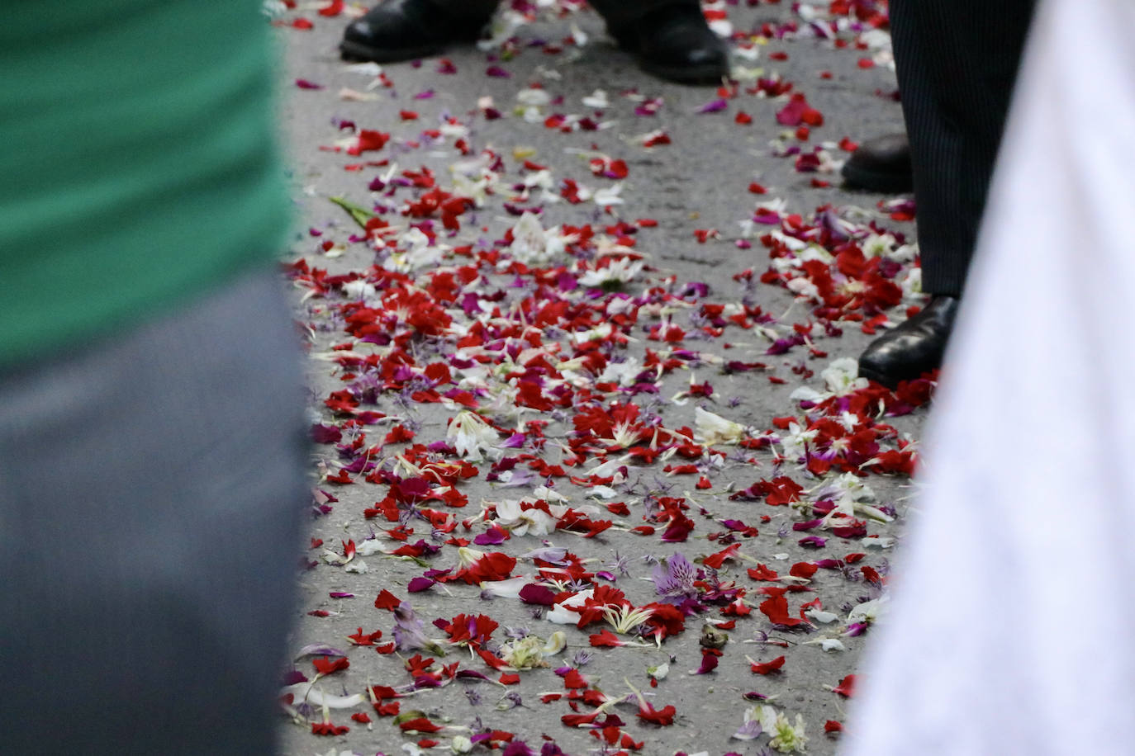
Prompt: How far is the shoe sole @ column 387, row 54 from where the picture was taken? (Unit: cm) Format: JSON
Response: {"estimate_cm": 416}

Prompt: How far is the spot at column 83, row 137 from where the picture was taken? (Unit: cm) Format: JSON
Response: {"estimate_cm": 141}

Prompt: How far is the spot at column 980, row 510 from where the picture was taken? (Unit: cm) Format: JSON
Response: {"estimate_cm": 151}

